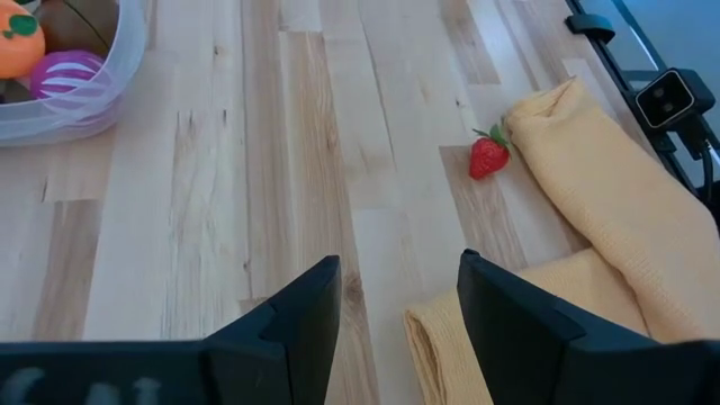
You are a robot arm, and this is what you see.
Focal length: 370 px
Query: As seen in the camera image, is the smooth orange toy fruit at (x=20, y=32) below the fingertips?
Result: No.
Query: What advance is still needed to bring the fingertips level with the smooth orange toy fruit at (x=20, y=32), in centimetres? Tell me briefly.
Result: 16.0 cm.
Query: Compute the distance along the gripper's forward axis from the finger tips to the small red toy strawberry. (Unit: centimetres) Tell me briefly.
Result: Roughly 20.0 cm ahead of the tips.
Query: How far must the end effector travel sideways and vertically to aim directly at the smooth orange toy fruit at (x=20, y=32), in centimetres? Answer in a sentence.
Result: You'd go 23.1 cm to the left and 8.1 cm up.
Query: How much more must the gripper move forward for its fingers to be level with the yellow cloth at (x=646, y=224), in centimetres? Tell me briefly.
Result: The yellow cloth at (x=646, y=224): 17.8 cm.
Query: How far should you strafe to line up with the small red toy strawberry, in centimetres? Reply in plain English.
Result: Roughly 9.4 cm to the right for the small red toy strawberry.
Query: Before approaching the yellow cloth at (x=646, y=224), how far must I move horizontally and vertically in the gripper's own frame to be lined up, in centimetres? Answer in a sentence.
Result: The alignment correction needed for the yellow cloth at (x=646, y=224) in the gripper's frame is 22.1 cm to the right and 5.9 cm down.
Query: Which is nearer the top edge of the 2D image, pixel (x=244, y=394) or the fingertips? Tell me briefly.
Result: The fingertips are nearer the top of the 2D image than pixel (x=244, y=394).
